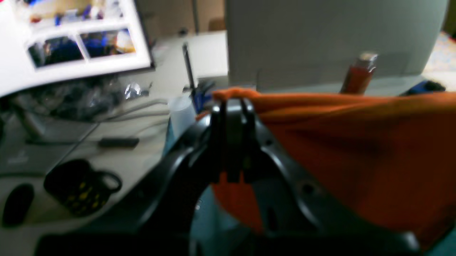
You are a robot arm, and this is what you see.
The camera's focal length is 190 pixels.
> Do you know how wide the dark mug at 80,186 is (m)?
0.087
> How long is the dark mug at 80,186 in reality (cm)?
12.5
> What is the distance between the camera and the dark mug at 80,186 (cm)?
36.7
